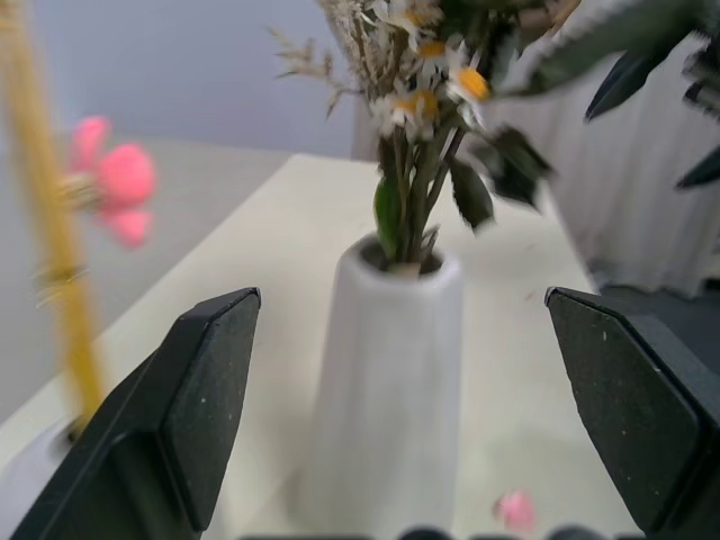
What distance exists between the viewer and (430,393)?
169 millimetres

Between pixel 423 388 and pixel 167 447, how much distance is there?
119mm

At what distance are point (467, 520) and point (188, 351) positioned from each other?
0.204 meters

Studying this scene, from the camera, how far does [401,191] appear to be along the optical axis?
0.148m

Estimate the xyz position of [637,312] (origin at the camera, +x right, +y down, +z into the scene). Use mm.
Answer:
(49, 7, 77)

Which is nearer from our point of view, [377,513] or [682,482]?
[682,482]

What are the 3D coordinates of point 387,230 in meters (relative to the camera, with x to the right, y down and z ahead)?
(0.010, -0.015, 0.156)

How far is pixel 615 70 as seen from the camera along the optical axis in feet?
0.866

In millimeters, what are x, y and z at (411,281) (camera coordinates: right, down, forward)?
(17, 3, 152)

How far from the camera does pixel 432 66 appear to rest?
123 millimetres

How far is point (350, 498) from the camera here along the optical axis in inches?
7.44

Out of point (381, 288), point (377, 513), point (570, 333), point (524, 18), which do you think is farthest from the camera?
point (377, 513)

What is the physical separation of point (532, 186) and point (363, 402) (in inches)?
3.86

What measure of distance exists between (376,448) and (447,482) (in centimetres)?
4.9

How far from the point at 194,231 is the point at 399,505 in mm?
364

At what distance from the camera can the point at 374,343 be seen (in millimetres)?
159

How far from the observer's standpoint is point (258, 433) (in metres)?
0.254

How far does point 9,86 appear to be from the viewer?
12.2 centimetres

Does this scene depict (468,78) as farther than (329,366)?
No

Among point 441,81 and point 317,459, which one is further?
point 317,459

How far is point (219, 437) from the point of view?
0.249 feet

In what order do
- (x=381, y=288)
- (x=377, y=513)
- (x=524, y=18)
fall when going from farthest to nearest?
1. (x=377, y=513)
2. (x=381, y=288)
3. (x=524, y=18)

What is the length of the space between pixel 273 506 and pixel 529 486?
136 millimetres
